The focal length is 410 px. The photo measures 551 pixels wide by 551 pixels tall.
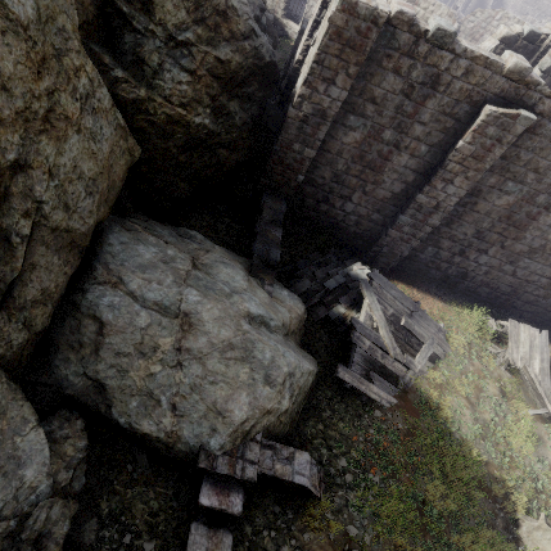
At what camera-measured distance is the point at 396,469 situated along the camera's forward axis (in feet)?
34.8

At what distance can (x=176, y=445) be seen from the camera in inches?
322

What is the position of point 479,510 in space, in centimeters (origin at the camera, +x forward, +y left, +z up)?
(1079, -531, -619)

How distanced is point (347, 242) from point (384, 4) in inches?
306

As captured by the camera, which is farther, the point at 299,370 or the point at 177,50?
the point at 177,50

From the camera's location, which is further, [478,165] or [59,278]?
[478,165]

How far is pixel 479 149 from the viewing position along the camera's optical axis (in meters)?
13.1

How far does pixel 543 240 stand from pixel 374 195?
6406 millimetres

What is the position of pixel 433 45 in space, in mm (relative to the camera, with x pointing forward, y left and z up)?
(11586, -4071, 5950)

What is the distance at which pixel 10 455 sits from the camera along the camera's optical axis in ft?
20.8

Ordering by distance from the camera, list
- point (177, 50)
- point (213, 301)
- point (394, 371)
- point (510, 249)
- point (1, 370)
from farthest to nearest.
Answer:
point (510, 249) → point (394, 371) → point (177, 50) → point (213, 301) → point (1, 370)

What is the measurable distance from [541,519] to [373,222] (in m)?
10.3

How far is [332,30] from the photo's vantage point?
11.2 metres

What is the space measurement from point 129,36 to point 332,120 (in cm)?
602

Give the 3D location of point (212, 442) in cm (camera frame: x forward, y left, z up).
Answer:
(815, 131, -346)

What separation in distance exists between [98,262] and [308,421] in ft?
21.8

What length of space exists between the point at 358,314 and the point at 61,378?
9.11 meters

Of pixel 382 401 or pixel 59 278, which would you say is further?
pixel 382 401

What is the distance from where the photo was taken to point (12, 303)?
7244mm

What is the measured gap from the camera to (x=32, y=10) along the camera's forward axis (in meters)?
7.32

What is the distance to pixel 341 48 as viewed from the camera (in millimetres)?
11505

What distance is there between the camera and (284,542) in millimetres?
8296

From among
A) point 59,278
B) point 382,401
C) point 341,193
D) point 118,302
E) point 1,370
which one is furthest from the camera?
point 341,193
